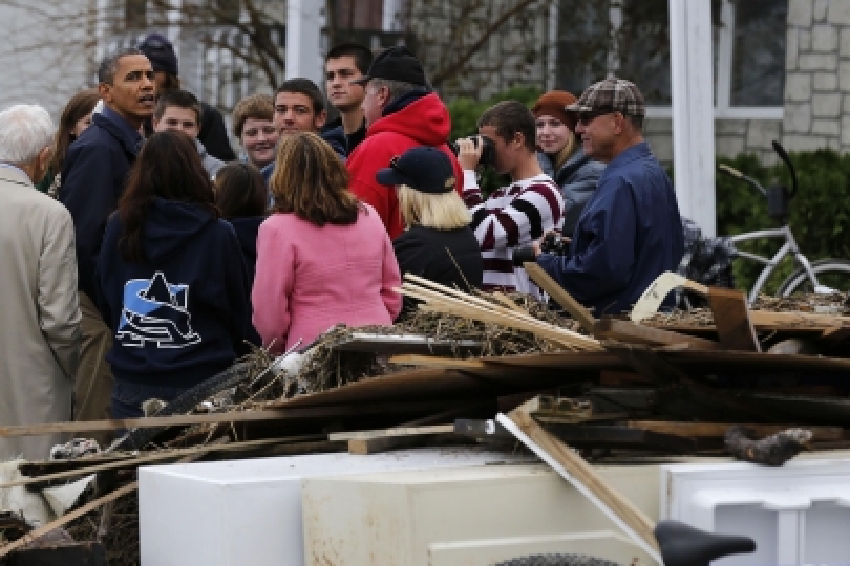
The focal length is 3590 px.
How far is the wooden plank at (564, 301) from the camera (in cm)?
901.6
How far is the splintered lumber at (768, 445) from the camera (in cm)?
757.0
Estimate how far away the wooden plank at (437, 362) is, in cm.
918.4
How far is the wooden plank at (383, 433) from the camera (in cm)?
901.6
